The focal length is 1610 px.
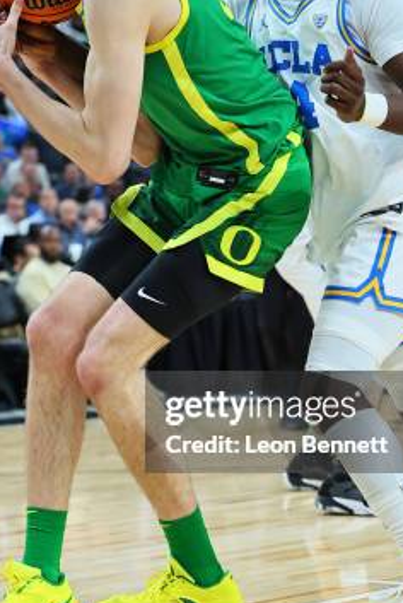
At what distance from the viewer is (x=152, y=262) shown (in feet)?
12.8

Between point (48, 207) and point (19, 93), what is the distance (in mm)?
8843

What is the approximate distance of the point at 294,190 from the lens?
13.0 feet

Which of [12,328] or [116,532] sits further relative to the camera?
[12,328]

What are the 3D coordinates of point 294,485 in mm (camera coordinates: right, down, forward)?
(414, 819, 7163)

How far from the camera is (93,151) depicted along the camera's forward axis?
3.69 metres

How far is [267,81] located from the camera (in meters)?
4.03

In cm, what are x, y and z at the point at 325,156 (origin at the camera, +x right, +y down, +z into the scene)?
(32, -38, 420)

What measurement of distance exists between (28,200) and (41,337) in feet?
29.5

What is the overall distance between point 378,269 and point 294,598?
1.08 metres

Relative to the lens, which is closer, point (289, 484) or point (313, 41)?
point (313, 41)

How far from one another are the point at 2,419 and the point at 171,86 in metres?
6.85

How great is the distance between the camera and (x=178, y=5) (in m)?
3.82

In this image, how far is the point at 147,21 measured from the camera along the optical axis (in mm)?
3721

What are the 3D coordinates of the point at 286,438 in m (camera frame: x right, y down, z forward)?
(0.46, 0.74, 8.70)

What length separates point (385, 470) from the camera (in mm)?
3855

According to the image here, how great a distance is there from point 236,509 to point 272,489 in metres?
0.71

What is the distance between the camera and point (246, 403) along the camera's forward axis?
9.76 meters

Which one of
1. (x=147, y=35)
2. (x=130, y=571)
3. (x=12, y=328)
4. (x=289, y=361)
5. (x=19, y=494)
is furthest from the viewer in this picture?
(x=12, y=328)

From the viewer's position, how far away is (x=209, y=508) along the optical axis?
6.58m

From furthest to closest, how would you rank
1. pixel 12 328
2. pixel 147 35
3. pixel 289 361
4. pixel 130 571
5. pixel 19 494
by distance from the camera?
pixel 12 328, pixel 289 361, pixel 19 494, pixel 130 571, pixel 147 35

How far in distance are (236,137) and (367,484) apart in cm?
89

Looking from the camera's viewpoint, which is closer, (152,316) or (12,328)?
(152,316)
